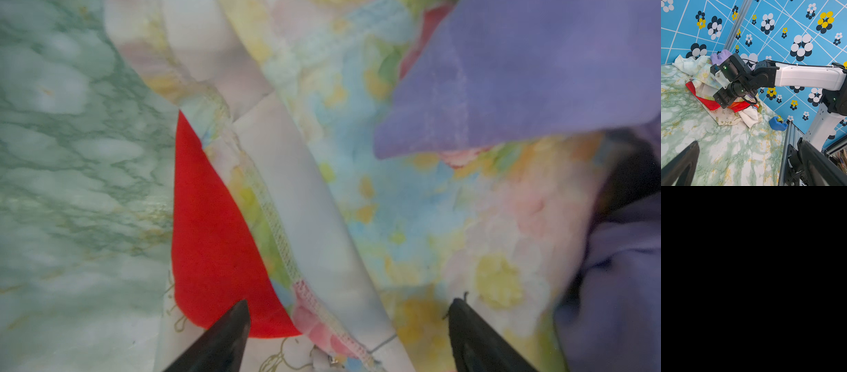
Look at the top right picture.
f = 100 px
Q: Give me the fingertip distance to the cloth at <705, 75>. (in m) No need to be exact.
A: 0.44 m
